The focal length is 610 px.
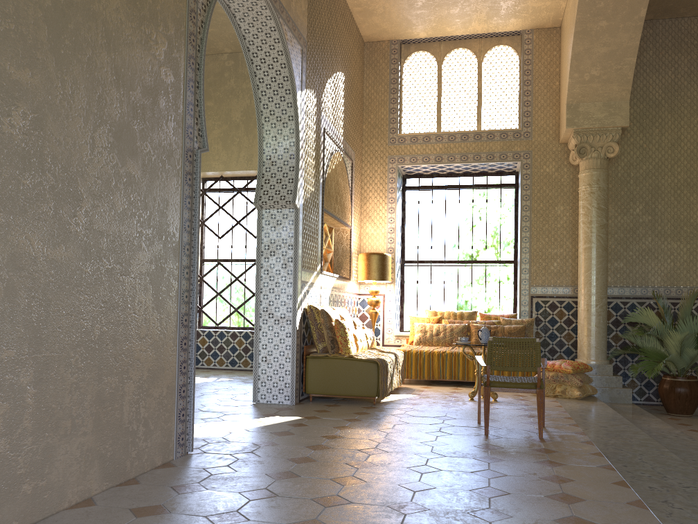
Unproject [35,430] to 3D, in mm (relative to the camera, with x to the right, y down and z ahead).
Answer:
(-2107, 1128, 4064)

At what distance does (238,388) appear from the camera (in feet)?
37.7

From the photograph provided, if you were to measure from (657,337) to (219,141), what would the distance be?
11.0 meters

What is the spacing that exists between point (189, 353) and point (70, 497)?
2.02 metres

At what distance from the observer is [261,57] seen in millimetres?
9417

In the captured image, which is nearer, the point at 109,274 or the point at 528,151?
the point at 109,274

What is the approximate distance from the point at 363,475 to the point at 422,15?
11.1 metres

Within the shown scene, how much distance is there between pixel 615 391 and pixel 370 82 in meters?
8.81

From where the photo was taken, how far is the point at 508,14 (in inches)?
535

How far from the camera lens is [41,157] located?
165 inches

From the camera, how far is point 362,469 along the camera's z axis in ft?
18.5

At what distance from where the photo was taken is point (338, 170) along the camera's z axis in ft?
40.7

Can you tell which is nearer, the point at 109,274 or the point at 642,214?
the point at 109,274

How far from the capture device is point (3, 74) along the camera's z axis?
153 inches

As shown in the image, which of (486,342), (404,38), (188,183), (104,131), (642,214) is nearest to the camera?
(104,131)

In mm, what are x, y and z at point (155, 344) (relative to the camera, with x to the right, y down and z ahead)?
(-1770, 757, 5572)

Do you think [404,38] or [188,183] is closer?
[188,183]

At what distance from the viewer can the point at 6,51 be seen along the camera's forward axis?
3.91 meters

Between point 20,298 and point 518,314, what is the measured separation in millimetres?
11728

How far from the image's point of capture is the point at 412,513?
14.4 feet

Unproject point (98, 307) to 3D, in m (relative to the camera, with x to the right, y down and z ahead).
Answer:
(-1.95, 0.35, 4.76)

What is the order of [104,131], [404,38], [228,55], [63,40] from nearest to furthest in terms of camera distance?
[63,40] → [104,131] → [404,38] → [228,55]

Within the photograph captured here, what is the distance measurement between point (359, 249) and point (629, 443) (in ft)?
27.5
